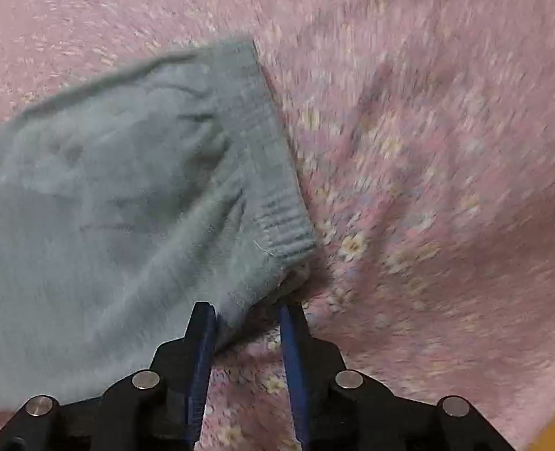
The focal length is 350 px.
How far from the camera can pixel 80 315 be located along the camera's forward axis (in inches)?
5.95

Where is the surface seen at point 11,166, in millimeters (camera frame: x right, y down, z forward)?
(-169, -38, 177)

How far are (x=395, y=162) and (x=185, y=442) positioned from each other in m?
0.149

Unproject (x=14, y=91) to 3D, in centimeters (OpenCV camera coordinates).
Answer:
(-21.1, -11.0, 21.2)

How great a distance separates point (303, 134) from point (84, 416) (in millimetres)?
153

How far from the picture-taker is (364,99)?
0.586 ft

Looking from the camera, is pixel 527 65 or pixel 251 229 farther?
pixel 527 65

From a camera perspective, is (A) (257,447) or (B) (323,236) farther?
(B) (323,236)

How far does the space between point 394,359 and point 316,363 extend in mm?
64

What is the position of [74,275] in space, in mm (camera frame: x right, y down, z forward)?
(-103, 26, 157)

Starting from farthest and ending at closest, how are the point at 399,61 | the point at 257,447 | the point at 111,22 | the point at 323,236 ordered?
the point at 111,22, the point at 399,61, the point at 323,236, the point at 257,447

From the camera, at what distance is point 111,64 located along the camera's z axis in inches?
8.11

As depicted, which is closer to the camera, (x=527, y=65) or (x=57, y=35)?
(x=527, y=65)

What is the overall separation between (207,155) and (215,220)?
0.107 ft

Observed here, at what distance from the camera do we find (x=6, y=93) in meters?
0.213

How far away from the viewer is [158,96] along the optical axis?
0.562 ft

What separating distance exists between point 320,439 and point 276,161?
11.5cm

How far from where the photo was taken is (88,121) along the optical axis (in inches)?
6.92

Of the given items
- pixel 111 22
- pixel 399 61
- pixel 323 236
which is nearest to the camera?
pixel 323 236

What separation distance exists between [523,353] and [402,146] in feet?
0.393

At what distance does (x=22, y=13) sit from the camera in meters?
0.261

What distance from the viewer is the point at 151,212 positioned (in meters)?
0.160

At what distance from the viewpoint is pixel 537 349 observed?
12.8cm
